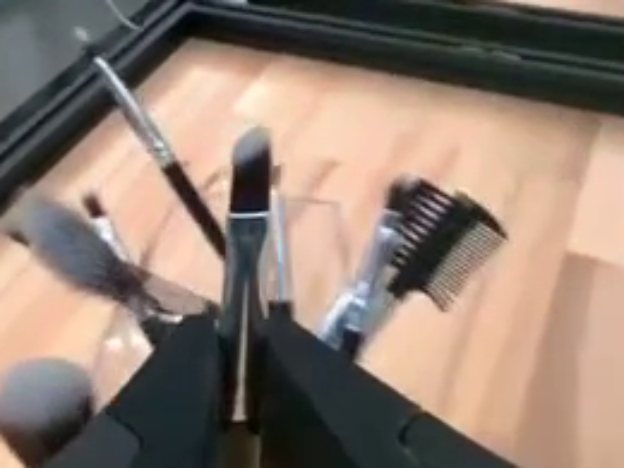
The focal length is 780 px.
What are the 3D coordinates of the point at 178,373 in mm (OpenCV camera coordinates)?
(-15, 15, 84)

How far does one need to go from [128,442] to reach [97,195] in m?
0.316

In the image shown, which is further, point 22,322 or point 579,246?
point 579,246

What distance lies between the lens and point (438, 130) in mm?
425

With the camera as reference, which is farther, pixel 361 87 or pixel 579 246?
pixel 361 87

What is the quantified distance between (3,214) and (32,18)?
2.202 m

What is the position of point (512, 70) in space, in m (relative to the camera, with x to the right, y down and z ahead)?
(0.105, -0.088, 0.443)

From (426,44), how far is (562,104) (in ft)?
0.263

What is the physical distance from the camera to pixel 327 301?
33.1cm

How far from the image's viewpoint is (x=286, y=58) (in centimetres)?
47.8

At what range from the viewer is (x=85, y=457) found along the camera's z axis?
0.064 m

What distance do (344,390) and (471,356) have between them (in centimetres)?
23.7

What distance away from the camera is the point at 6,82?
204.8 centimetres

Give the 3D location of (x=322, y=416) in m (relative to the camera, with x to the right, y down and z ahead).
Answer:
(0.001, 0.018, 0.077)

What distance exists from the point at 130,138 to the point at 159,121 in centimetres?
2.1

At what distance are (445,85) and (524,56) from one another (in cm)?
4.3

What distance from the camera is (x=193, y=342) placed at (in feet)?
0.308

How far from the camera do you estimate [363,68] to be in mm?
471

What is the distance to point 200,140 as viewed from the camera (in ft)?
1.359

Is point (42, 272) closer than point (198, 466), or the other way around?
point (198, 466)

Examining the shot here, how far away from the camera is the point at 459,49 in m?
0.452

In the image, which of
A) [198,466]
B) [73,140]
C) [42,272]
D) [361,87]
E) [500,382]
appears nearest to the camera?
[198,466]

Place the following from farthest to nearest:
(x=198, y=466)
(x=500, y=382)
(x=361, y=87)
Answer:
1. (x=361, y=87)
2. (x=500, y=382)
3. (x=198, y=466)
